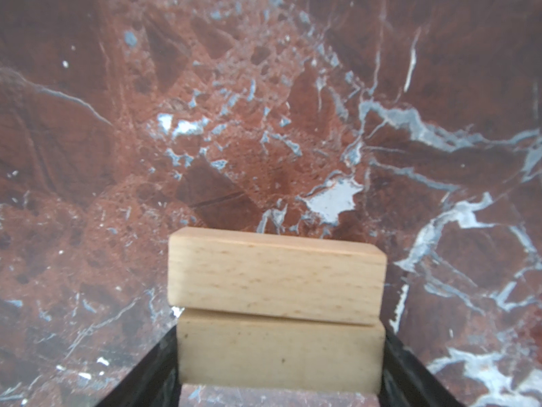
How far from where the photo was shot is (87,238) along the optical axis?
0.319 feet

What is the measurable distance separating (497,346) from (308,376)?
8.3 centimetres

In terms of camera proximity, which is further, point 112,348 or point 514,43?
point 112,348

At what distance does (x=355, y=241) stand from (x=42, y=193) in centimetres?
12.9

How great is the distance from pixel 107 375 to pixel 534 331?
185mm

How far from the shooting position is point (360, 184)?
89mm

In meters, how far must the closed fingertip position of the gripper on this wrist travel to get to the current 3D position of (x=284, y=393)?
0.029

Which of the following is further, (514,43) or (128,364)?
(128,364)

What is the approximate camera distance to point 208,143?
9.0cm

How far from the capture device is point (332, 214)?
91mm

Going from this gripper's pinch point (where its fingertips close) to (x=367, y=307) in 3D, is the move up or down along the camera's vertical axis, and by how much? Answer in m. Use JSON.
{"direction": "up", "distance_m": 0.017}

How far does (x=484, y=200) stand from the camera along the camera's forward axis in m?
0.087

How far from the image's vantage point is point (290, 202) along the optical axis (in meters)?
0.091

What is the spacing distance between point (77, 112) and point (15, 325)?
0.306 feet

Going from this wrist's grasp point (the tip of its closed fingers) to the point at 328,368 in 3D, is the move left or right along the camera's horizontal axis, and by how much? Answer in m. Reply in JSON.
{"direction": "right", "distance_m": 0.020}

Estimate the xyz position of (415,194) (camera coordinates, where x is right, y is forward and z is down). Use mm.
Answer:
(57, 88, -3)

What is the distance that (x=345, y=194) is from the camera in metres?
0.090

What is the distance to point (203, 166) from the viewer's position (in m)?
0.091

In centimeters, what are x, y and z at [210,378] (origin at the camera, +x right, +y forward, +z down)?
(-2.2, 8.3, 5.9)

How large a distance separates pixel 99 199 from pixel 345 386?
116mm

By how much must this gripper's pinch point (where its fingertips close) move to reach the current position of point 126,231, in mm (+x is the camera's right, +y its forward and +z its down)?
(-61, 2, -40)

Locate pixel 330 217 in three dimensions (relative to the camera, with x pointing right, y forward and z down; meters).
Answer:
(0.024, 0.091, 0.005)

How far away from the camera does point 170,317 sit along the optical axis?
0.099m

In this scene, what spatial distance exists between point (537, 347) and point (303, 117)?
0.132m
